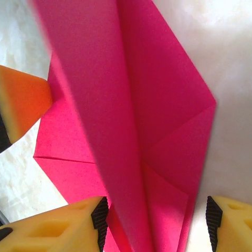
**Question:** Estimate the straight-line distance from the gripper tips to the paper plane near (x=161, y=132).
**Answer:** approx 36 mm

